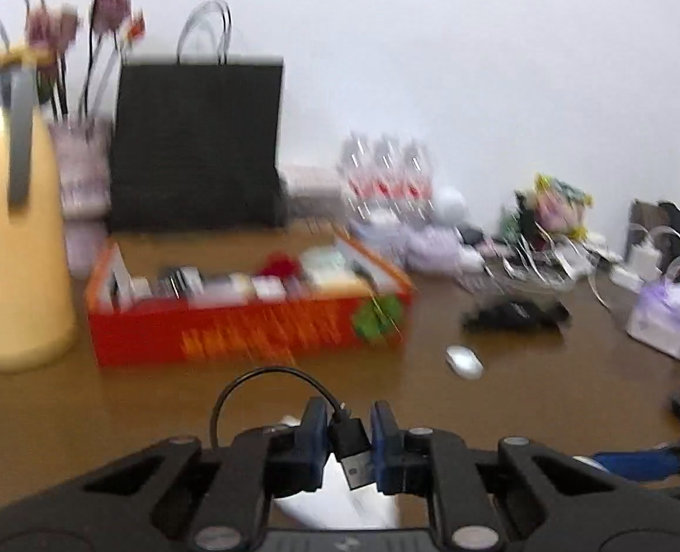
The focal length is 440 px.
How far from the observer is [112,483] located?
2.87 inches

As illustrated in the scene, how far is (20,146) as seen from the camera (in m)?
0.288

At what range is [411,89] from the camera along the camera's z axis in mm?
778

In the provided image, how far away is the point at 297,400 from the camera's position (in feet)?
1.190

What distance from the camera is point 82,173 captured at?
547 millimetres

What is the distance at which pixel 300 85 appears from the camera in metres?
0.717

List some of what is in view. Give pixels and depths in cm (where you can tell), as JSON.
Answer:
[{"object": "yellow thermos", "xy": [7, 247], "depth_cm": 32.2}, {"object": "crumpled white cloth", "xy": [336, 500], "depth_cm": 24.6}, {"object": "black paper bag", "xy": [198, 147], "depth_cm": 60.3}, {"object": "brown table", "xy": [554, 400], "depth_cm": 38.5}, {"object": "black USB cable", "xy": [357, 453]}]

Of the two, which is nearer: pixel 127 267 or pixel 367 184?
pixel 127 267

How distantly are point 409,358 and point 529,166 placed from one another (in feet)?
2.240

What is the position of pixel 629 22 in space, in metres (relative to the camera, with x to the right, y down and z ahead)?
(0.784, -0.717, 0.861)

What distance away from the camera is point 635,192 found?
1.063 metres

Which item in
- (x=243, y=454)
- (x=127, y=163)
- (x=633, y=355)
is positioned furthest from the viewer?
(x=127, y=163)

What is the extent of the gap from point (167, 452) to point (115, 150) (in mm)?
603

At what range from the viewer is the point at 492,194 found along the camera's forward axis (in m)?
0.914

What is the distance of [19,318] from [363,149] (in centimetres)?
62.8

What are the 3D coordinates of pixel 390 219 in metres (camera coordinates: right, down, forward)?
(0.085, -0.095, 0.732)

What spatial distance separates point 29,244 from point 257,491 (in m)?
0.396
